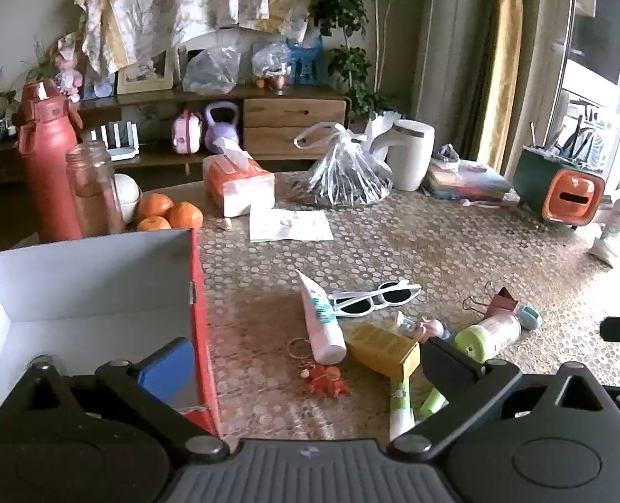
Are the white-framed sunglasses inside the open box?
No, they're on the table.

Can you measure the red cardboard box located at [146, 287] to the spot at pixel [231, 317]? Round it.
roughly 4 in

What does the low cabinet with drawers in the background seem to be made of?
Wood

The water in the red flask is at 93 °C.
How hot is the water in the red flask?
The water in the red flask is at 93 °C.

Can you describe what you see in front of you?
I see a cluttered table with a patterned covering, holding an open box, a red flask, oranges, a tissue pack, white sunglasses, a white tube and other small items, with a wooden cabinet and plants behind it and my black gripper in front.

